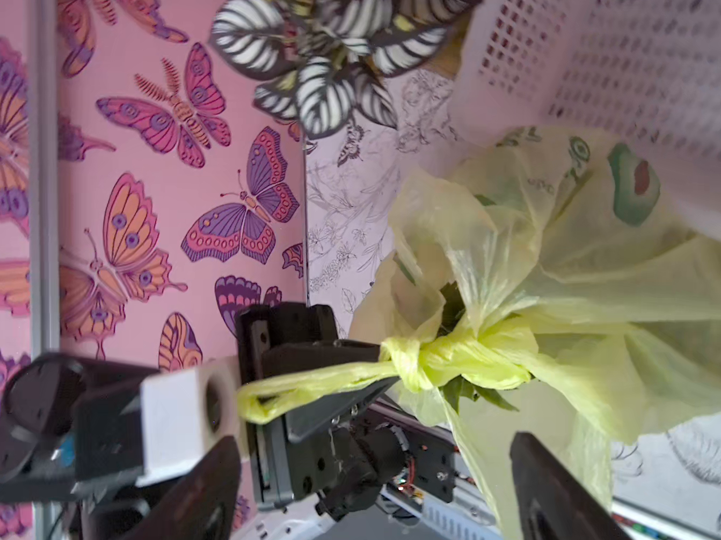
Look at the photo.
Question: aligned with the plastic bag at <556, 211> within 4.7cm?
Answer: no

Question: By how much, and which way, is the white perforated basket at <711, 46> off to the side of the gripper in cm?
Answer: right 26.4cm

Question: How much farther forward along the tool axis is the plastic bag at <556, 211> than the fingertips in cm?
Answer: 11.7cm

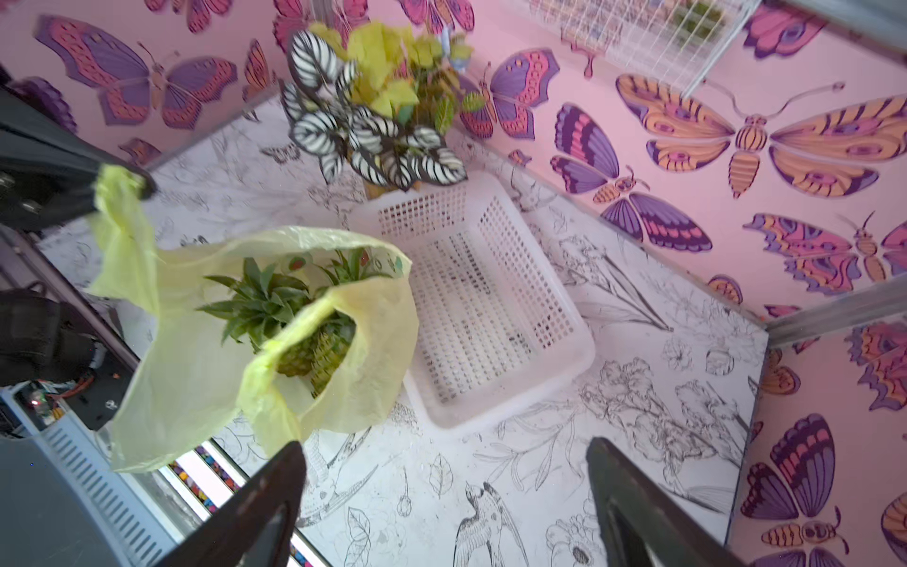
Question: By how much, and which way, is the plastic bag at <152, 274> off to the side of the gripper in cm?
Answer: left 20.7cm

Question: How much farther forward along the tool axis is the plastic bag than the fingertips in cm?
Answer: 13.6cm

